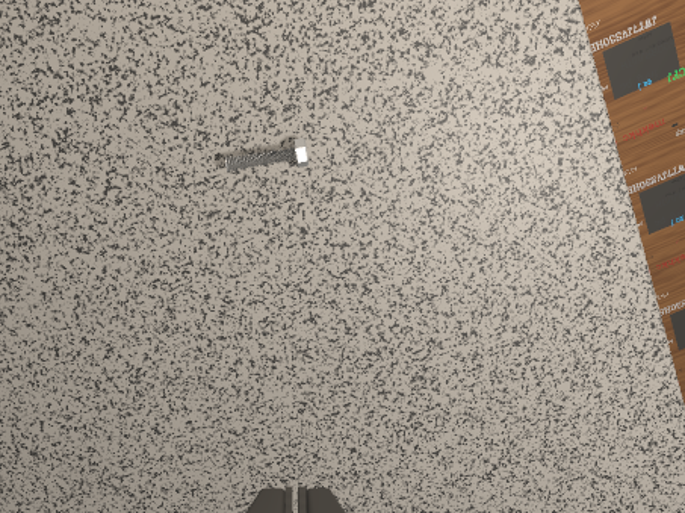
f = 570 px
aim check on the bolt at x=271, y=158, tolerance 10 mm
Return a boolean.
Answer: False
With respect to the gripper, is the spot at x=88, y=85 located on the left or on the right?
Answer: Left.
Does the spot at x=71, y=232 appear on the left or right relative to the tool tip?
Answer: Left.
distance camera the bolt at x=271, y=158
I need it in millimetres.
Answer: 284 mm.
